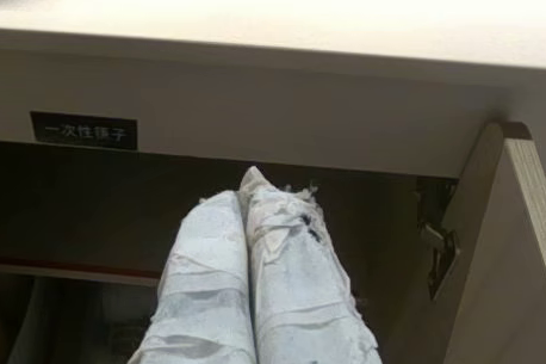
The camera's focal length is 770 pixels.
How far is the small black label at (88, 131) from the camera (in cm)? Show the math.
Real size ≈ 6.9 cm
Endpoints: (32, 127), (137, 135)
Size in pixels = √((137 - 32)² + (135 - 127)²) = 105 px
Depth = focal length · real size / size in pixels = 770 · 6.9 / 105 = 50.6 cm
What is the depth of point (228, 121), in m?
0.478
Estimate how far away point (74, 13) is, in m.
0.433
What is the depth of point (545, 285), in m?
0.399
